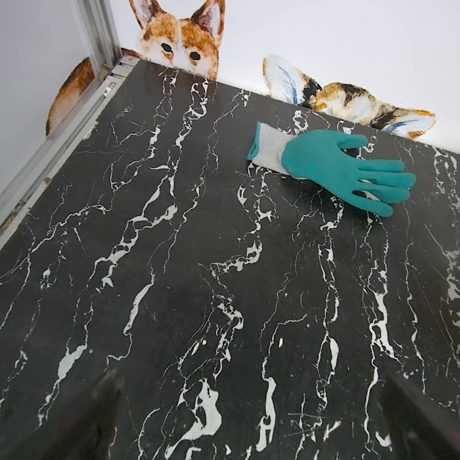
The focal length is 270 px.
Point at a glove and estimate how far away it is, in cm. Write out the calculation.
Location: (314, 159)
Edges: (293, 139), (409, 195)
Apparent span = sqrt((409 - 293)**2 + (195 - 139)**2) = 129 px
Real span ~ 16.7 cm
Distance = focal length * real span / apparent span = 270 * 16.7 / 129 = 35.0 cm
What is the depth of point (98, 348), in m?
0.239
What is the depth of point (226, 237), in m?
0.308
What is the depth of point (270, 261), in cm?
30.3
